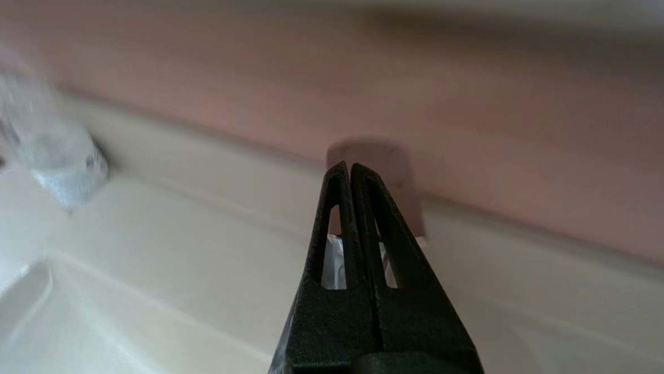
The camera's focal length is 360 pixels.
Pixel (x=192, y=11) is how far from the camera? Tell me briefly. Looks like 213 mm.
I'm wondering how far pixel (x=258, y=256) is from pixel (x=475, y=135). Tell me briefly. Estimated: 191 mm.
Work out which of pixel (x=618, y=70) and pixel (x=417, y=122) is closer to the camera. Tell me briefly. The closer one is pixel (x=618, y=70).
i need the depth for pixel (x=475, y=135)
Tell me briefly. 185 mm from the camera.
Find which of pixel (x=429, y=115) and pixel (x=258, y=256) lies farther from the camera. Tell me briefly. Pixel (x=258, y=256) is further.
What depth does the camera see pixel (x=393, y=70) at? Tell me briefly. 182 mm, roughly.
